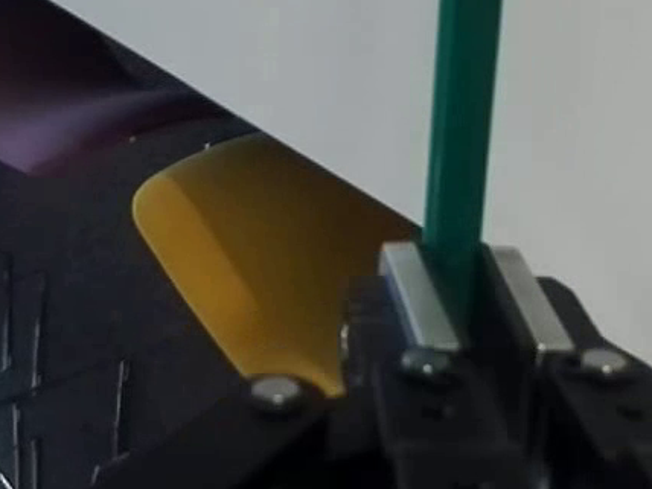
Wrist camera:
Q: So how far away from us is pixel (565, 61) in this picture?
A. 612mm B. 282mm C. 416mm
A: A.
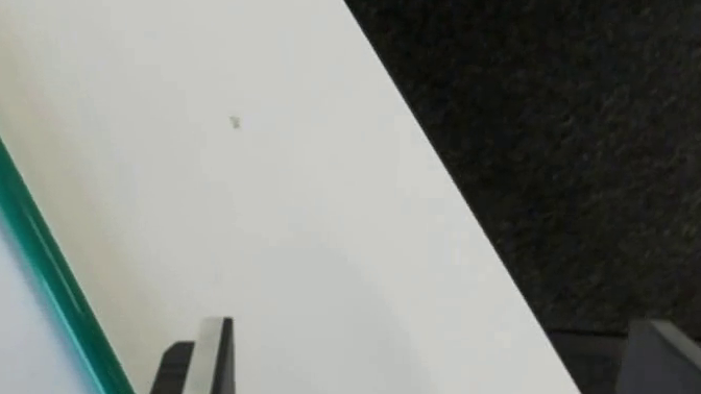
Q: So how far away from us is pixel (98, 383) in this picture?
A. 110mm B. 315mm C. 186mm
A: C.
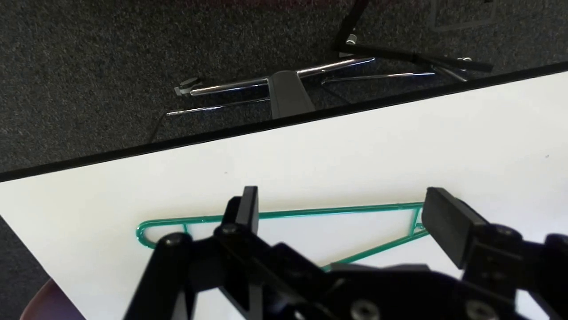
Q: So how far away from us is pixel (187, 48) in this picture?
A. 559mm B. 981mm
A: B.
